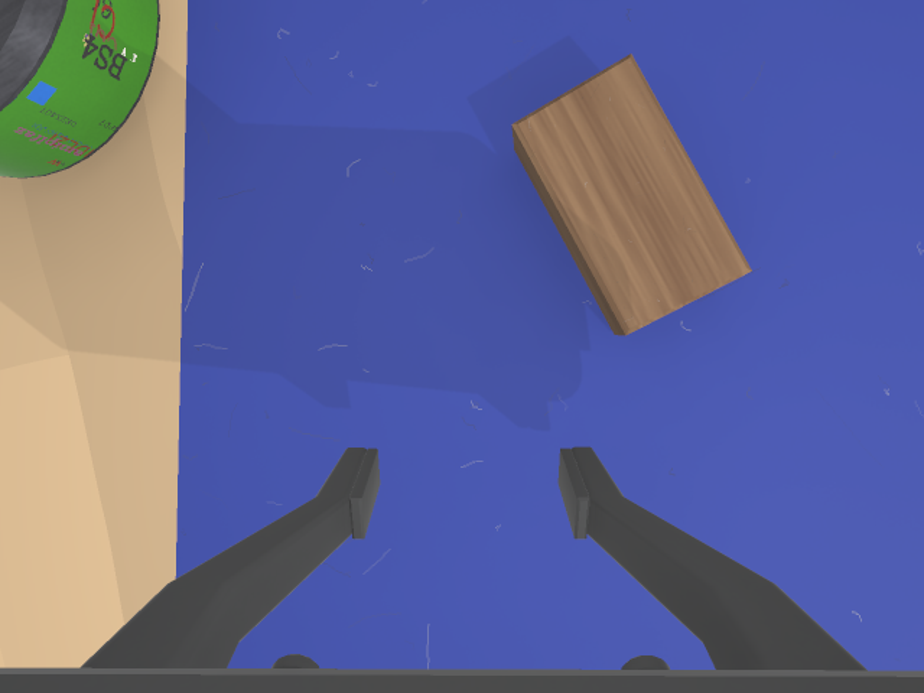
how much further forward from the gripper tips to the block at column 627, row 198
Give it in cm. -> 1.1 centimetres ahead.
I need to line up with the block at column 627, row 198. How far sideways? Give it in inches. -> Best guess: 1.3 inches right.
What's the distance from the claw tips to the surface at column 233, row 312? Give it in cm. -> approx 7.9 centimetres
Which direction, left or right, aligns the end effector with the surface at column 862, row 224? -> It's right for the surface at column 862, row 224.
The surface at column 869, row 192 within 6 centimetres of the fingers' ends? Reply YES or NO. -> NO
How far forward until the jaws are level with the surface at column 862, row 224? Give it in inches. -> The surface at column 862, row 224: 0.8 inches.
